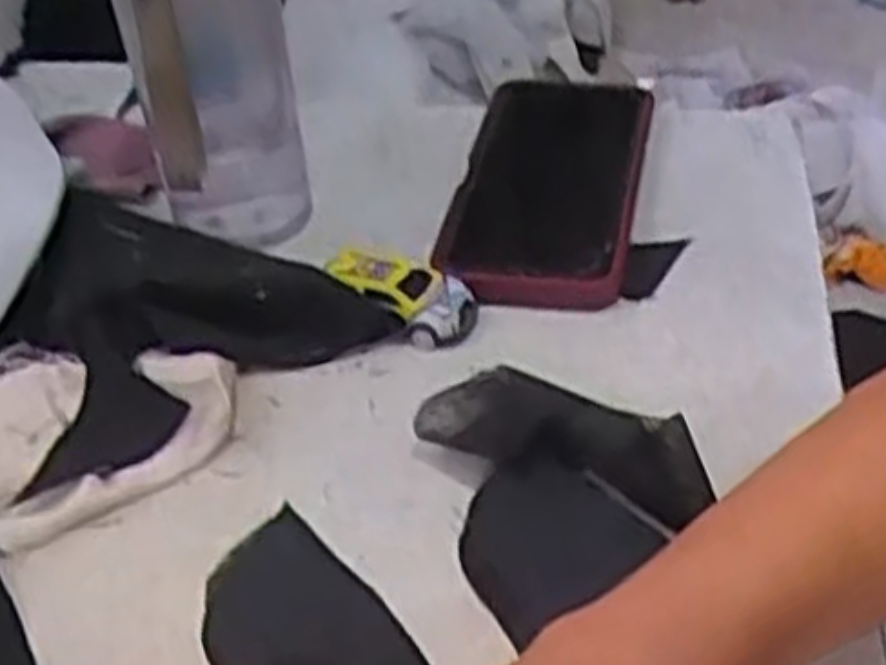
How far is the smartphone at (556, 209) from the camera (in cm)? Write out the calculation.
Edges: (561, 82), (520, 306)
Physical size parallel to the image plane ≈ 10.3 cm
Size in pixels = √((561 − 520)² + (306 − 82)²) = 228 px
Focal length ≈ 1280 px
Depth = focal length × physical size / size in pixels = 1280 × 10.3 / 228 = 57.8 cm
